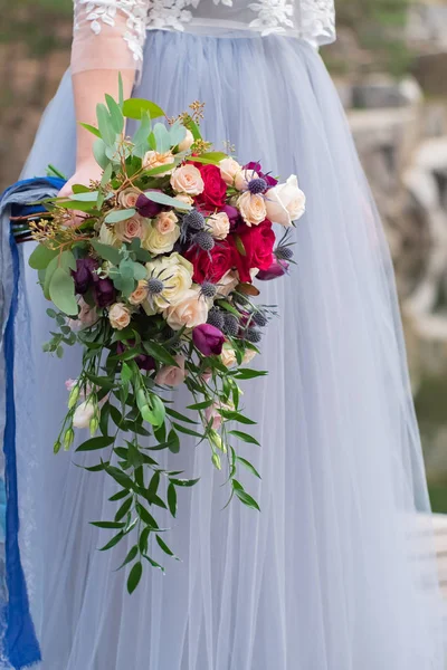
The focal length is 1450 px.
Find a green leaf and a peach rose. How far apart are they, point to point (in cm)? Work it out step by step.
Green leaf: pixel (63, 292), depth ≈ 161.7 cm
Peach rose: pixel (285, 202), depth ≈ 167.0 cm
Offset in the image plane ≈ 27.2 cm
Depth offset = 167.0 - 161.7 = 5.3 cm
Distance = √(offset in the image plane² + depth offset²) = √(27.2² + 5.3²) = 27.7 cm
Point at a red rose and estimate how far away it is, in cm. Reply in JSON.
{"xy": [254, 249], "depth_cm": 164.4}
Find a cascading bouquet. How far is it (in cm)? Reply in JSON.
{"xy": [159, 305], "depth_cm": 159.7}
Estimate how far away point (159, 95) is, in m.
1.91
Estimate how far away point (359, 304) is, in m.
1.96
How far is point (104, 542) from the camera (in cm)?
186.9
